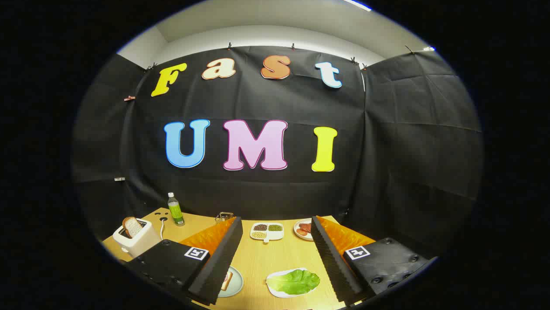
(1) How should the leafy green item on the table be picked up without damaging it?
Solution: Grip it gently so that the leaf doesn't get crushed or torn.
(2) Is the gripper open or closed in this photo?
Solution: It is open.
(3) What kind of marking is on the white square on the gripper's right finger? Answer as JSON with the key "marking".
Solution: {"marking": "black-and-white square fiducial tag"}
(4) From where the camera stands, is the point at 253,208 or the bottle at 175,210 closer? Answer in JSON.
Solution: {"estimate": "bottle at 175,210"}
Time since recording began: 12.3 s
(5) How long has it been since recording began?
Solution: 12.3 seconds
